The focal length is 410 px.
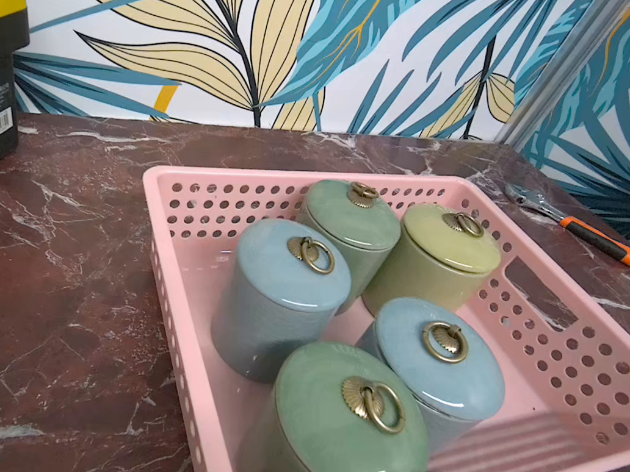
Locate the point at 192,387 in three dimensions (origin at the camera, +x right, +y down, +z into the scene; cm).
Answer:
(-6.0, 7.0, 19.0)

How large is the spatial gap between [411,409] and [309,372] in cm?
5.4

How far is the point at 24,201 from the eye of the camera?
33.0 cm

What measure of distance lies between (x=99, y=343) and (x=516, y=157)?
0.788 metres

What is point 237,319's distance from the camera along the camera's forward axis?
0.274 meters

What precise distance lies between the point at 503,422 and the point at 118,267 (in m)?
0.338

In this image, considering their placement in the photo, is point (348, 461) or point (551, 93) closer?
point (348, 461)

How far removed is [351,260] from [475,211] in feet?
0.610

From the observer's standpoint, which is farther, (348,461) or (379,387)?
(379,387)

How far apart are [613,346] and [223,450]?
32.2cm

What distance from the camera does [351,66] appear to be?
0.657m

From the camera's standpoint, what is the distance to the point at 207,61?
0.533 meters

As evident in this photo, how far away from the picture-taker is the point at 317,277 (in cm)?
26.8

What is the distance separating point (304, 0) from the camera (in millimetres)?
557

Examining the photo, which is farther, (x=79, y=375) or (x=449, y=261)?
(x=449, y=261)

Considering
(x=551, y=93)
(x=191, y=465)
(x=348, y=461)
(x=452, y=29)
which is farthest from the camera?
(x=551, y=93)

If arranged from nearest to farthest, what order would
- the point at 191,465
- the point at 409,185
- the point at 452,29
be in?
the point at 191,465 < the point at 409,185 < the point at 452,29

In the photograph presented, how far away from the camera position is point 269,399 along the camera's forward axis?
21.5 cm

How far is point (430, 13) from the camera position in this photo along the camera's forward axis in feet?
2.200

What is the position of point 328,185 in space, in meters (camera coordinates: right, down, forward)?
(0.007, -0.038, 0.356)

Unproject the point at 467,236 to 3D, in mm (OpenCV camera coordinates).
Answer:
(114, 2, 367)

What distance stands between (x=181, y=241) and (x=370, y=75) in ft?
1.480

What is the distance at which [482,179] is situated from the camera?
2.368 feet
